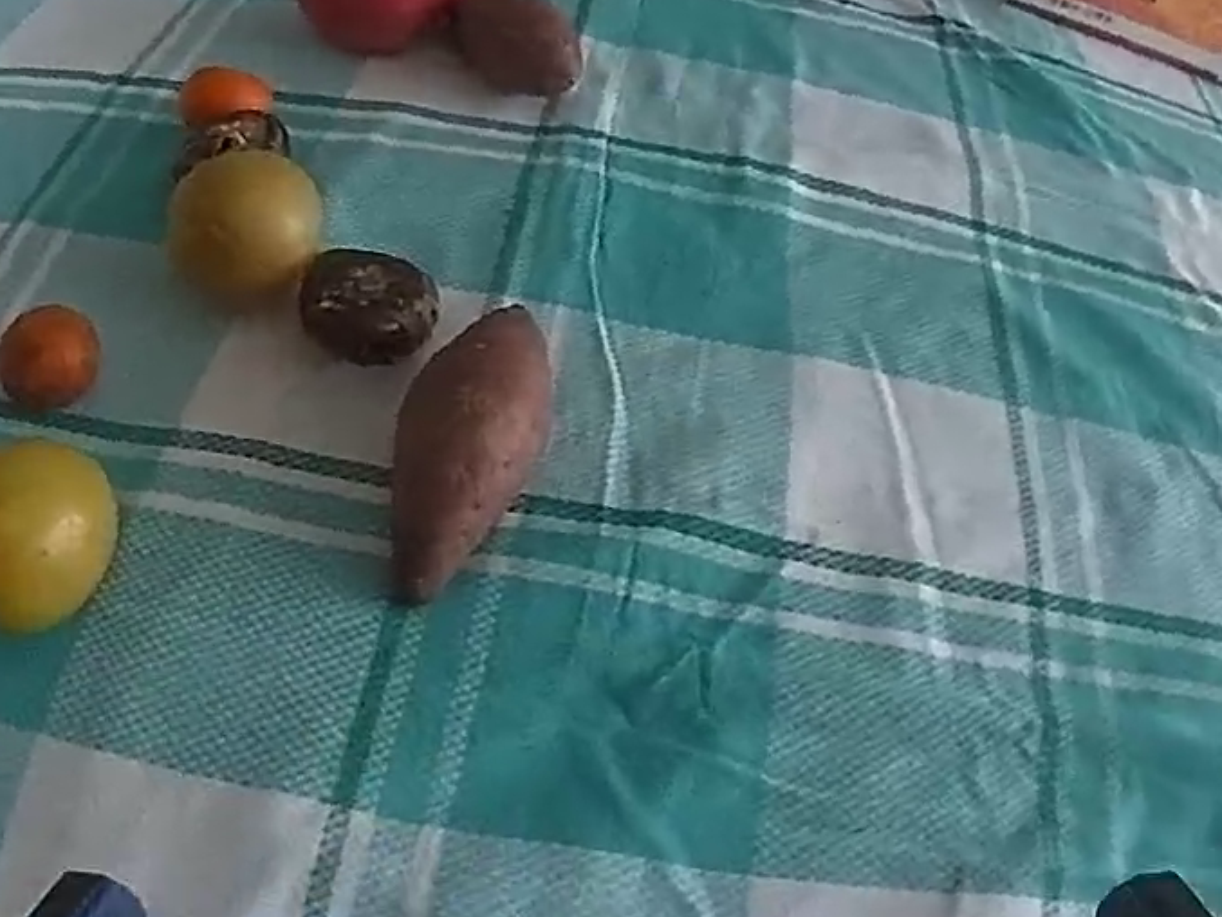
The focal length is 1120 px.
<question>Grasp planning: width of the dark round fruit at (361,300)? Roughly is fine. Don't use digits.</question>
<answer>Four centimetres</answer>
